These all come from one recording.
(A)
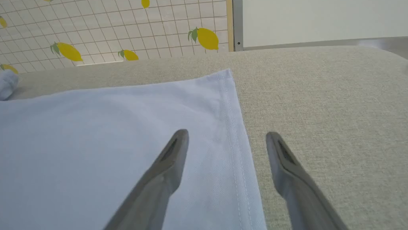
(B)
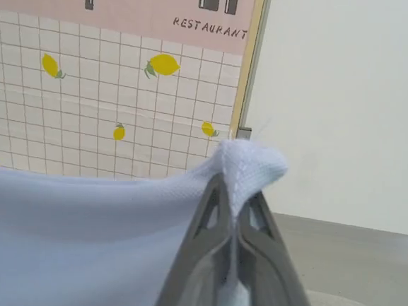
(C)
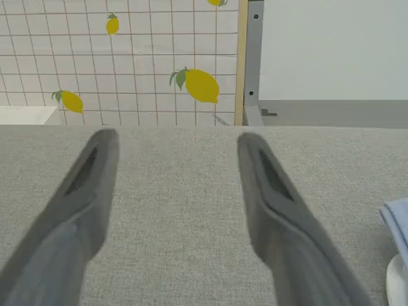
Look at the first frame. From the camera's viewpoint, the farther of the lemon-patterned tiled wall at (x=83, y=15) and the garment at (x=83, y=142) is the lemon-patterned tiled wall.
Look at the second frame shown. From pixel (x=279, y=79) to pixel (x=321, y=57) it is 13 cm.
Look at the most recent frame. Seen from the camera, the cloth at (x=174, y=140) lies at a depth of 43 cm.
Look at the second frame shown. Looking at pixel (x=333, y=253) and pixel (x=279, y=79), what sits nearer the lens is pixel (x=279, y=79).
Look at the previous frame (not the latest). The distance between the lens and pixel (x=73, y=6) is 81 cm.
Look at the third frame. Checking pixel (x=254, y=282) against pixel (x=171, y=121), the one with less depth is pixel (x=254, y=282).
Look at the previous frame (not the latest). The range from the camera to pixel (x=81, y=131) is 94 cm.
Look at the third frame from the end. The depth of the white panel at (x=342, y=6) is 81 cm.
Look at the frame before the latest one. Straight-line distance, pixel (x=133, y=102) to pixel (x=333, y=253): 82 cm.
